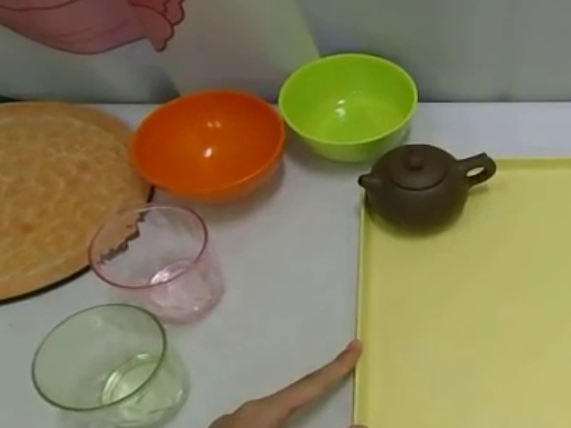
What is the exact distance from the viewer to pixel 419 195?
1.680 feet

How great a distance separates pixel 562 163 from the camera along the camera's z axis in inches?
21.91

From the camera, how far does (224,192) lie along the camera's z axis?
23.15 inches

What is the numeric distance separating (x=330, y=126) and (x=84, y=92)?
23.0 centimetres

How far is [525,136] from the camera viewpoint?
58.7cm

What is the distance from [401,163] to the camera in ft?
1.678

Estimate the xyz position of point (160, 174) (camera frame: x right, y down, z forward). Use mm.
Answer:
(-95, -35, 592)

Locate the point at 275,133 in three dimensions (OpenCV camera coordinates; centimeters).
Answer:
(-0.7, -7.2, 58.2)

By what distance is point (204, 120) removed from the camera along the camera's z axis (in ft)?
1.938

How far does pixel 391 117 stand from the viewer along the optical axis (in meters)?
0.593

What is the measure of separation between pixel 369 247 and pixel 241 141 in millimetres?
145

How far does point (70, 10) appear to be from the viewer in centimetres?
59.9

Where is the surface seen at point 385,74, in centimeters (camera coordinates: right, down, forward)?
(8.4, -13.3, 58.6)

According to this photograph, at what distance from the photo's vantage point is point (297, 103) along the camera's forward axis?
60.6 centimetres
